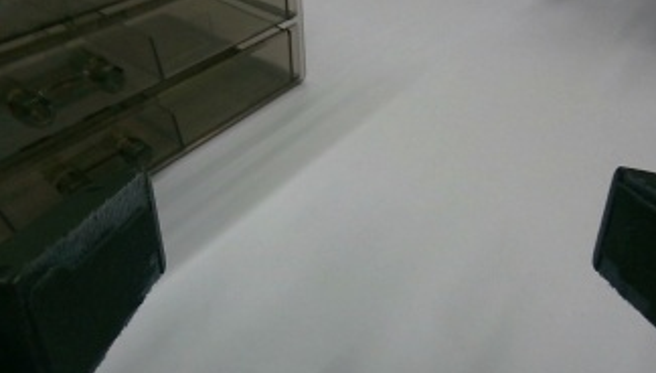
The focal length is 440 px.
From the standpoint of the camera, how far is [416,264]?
6.44 inches

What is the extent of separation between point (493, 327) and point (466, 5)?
10.42 inches

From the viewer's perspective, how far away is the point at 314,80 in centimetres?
25.3

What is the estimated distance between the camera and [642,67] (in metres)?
0.267

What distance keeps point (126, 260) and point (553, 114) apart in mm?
226

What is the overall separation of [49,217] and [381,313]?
10.8 cm

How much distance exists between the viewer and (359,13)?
12.44 inches

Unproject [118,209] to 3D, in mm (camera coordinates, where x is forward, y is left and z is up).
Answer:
(76, 35, -4)

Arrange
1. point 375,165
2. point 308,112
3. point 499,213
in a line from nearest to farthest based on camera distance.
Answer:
point 499,213 → point 375,165 → point 308,112

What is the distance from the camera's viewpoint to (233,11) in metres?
0.190

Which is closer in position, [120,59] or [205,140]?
[120,59]

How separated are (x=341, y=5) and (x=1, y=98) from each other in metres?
0.241

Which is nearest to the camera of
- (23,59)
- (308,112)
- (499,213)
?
(23,59)

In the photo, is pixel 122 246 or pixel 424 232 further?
pixel 424 232

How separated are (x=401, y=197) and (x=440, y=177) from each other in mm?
23

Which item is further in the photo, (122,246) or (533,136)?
(533,136)

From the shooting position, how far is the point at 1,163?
14.4 cm

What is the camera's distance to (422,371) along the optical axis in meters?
0.135

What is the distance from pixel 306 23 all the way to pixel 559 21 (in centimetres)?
18.1

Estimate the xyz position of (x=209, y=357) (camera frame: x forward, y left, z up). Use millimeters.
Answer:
(138, 37, -54)

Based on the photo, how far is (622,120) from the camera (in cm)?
22.8

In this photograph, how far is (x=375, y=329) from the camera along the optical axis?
145 millimetres

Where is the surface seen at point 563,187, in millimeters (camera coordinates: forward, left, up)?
(193, -106, 0)
